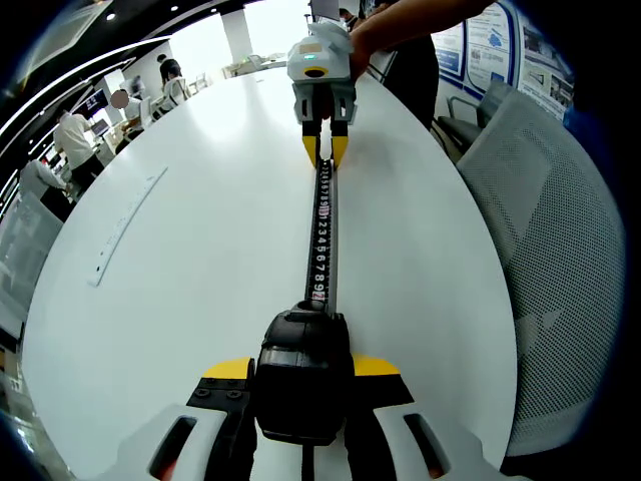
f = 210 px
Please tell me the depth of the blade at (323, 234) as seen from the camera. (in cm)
21.6 centimeters
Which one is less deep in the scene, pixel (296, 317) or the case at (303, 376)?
the case at (303, 376)
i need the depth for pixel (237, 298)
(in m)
0.194 meters
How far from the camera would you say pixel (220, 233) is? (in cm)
24.2 centimeters
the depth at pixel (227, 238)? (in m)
0.236 meters
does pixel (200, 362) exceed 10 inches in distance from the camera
no
